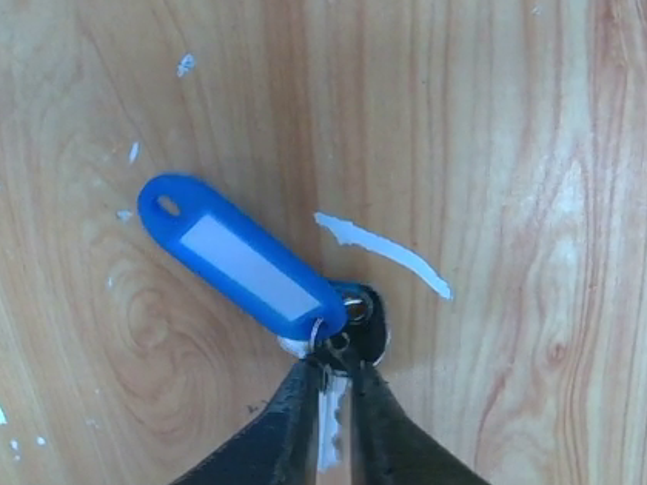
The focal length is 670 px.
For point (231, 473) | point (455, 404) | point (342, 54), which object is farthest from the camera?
point (455, 404)

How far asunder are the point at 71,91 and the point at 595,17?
0.10m

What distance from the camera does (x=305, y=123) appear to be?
0.441ft

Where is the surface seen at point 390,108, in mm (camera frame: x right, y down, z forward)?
(13, -26, 131)

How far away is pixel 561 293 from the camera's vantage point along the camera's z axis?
0.460 ft

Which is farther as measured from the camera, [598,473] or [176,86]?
[598,473]

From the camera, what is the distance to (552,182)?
133 millimetres

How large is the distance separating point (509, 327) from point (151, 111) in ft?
0.29

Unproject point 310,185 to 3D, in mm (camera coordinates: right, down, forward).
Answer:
(-3, -11, 139)

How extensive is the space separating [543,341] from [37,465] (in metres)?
0.13

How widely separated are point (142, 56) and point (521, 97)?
0.07 meters

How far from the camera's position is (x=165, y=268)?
148 millimetres

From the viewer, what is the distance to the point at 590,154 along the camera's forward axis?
13.0 cm

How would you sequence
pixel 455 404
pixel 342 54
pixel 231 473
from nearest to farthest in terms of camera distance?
pixel 231 473 → pixel 342 54 → pixel 455 404

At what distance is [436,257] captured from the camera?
0.14 meters

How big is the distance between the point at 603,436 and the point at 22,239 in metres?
0.14

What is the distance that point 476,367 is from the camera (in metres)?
0.15

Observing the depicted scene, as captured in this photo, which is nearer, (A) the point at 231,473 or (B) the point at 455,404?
(A) the point at 231,473

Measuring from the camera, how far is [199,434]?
0.533 ft

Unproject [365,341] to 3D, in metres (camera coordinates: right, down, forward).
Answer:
(0.009, 0.022, 0.145)

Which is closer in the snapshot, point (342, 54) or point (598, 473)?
point (342, 54)

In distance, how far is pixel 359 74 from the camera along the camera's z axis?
13.0cm
